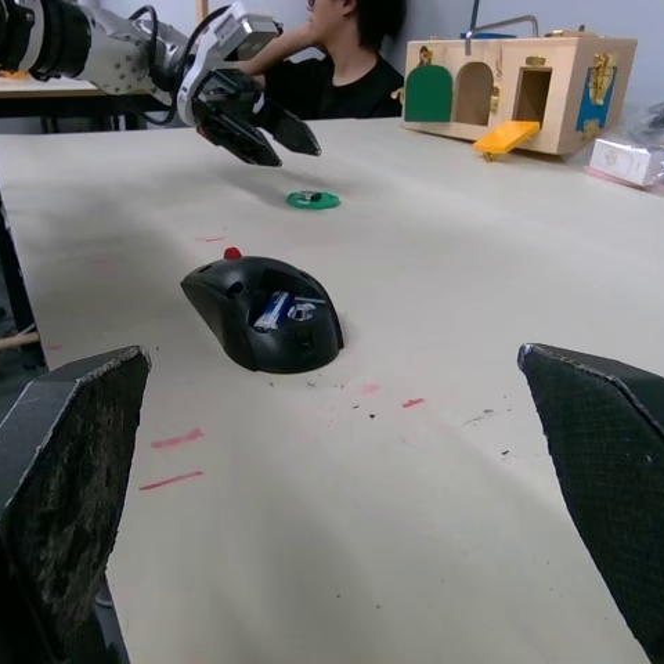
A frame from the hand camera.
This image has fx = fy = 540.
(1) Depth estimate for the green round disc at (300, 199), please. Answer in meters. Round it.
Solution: Estimated at 0.49 m.
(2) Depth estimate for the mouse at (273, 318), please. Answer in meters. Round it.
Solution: Estimated at 0.26 m.
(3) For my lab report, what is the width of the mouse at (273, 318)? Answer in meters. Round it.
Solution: Maybe 0.06 m.
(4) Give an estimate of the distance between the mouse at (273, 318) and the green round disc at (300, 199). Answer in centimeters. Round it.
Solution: Around 26 cm, point to point.
